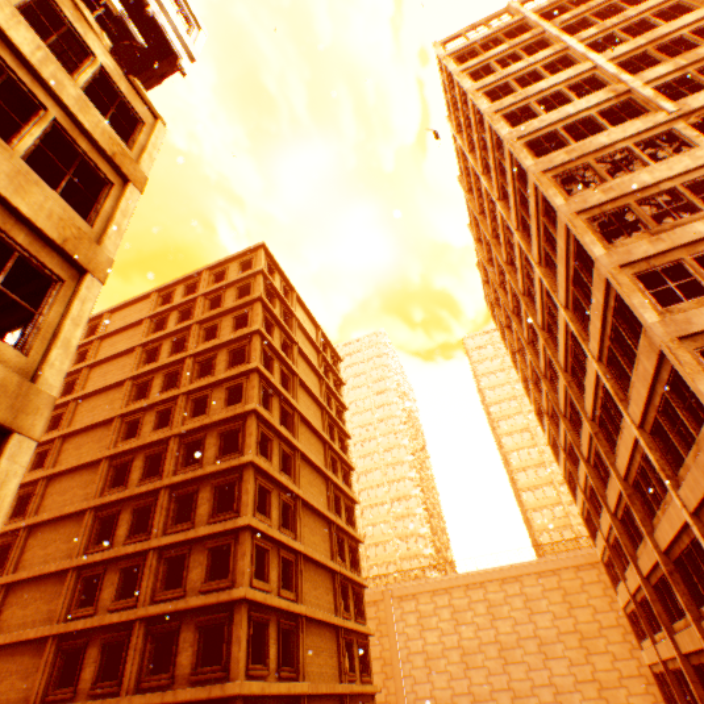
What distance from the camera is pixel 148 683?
15849 mm

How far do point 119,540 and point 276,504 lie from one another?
26.8 ft

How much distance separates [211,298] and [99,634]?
826 inches

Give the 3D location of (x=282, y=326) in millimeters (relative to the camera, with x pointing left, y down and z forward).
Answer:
(5133, -1753, 30436)

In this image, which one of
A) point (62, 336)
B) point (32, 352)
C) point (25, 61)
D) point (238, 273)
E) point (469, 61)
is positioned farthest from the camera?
point (238, 273)

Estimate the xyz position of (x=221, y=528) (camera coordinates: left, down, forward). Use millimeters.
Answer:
(5918, 7986, 18519)

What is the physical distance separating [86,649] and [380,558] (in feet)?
167

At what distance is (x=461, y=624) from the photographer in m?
46.5

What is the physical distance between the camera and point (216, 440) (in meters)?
22.4

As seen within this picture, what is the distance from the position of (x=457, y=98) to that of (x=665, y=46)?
10208 mm

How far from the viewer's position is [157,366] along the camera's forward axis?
27.7 metres

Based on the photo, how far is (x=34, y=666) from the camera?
18.2 m

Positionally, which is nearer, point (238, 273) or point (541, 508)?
point (238, 273)

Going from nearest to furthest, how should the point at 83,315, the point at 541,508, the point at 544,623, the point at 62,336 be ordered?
the point at 62,336 → the point at 83,315 → the point at 544,623 → the point at 541,508

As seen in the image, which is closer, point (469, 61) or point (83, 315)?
point (83, 315)

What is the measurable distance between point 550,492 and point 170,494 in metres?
55.4

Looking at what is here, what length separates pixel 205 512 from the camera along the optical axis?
781 inches

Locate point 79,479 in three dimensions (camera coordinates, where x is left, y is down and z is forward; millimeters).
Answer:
(16493, 7742, 24551)

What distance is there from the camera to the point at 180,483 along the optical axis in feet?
69.8

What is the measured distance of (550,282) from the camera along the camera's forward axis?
1994 cm

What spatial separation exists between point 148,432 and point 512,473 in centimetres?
5457

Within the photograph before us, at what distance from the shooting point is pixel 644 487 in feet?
54.5

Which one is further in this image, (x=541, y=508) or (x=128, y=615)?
(x=541, y=508)
